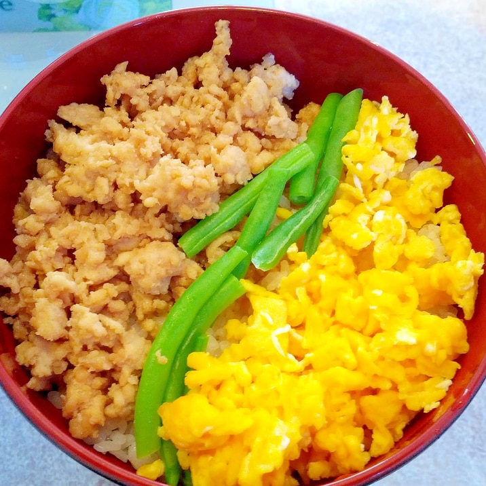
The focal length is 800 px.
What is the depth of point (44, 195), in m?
0.199
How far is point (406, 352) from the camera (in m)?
0.189
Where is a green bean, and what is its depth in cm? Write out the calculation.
Position in the image: (171, 346)
Endpoints: (138, 456), (234, 246)
Size in the image = √((234 - 138)² + (456 - 246)²) = 231 px
Physical size ≈ 5.6 cm
Distance = focal length × physical size / size in the image = 800 × 5.6 / 231 = 19.4 cm
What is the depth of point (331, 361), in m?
0.189
